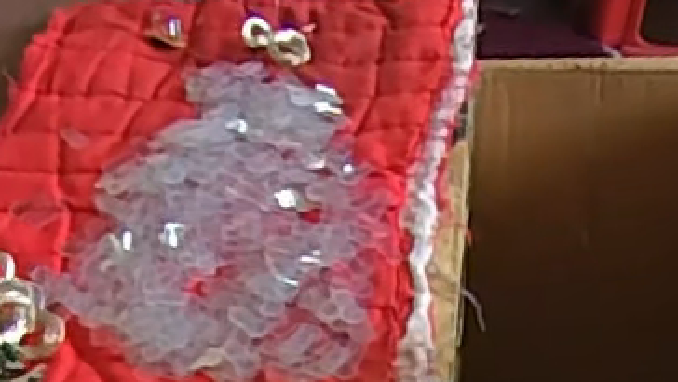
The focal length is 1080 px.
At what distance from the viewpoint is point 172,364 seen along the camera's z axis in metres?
0.413

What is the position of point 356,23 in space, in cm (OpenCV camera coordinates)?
(0.9, -8.9, 57.6)

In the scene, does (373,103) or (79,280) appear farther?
(373,103)

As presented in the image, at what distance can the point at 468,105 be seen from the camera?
0.527 metres

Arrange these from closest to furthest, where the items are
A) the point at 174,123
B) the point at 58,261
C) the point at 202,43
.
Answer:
1. the point at 58,261
2. the point at 174,123
3. the point at 202,43

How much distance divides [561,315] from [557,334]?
2.7cm

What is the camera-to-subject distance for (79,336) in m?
0.425

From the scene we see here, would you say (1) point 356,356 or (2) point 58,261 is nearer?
(1) point 356,356

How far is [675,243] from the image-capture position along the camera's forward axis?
1.076 m

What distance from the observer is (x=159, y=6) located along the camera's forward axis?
59.6 cm

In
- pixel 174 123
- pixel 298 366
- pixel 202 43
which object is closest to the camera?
pixel 298 366

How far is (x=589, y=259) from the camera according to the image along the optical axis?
109.4 cm

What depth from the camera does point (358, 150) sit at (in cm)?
49.8

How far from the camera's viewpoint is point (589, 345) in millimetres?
1167

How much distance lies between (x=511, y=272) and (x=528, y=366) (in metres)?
0.140

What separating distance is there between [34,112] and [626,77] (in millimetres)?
550

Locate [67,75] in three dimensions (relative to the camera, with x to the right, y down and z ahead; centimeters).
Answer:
(-13.8, -5.9, 54.6)

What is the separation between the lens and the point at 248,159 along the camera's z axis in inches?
19.50

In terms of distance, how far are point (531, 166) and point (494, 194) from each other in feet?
0.161

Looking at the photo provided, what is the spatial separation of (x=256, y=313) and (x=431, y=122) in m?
0.138

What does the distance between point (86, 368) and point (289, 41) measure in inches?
8.62

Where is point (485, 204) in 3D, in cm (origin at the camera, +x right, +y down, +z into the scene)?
(13.9, 1.2, 103.1)

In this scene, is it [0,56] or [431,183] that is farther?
[0,56]
